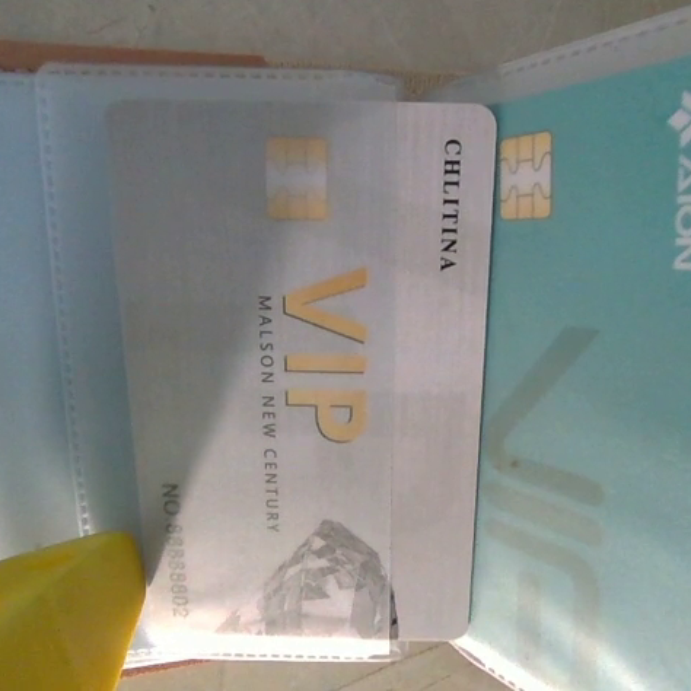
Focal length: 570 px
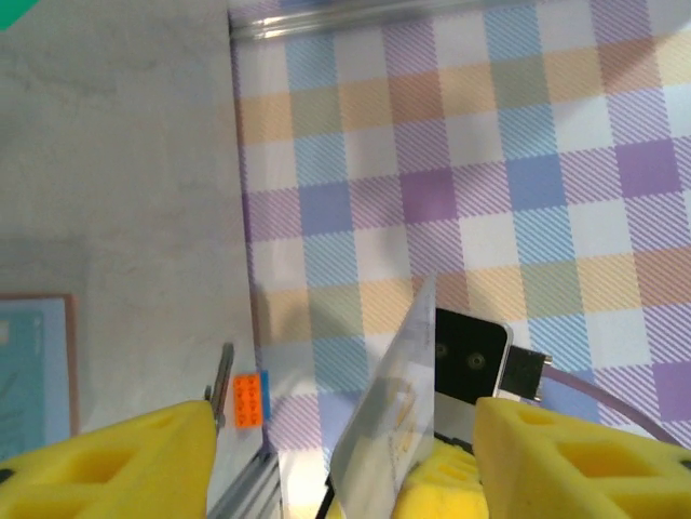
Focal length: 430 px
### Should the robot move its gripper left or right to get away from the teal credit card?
Right

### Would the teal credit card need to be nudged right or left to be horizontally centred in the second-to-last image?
Left

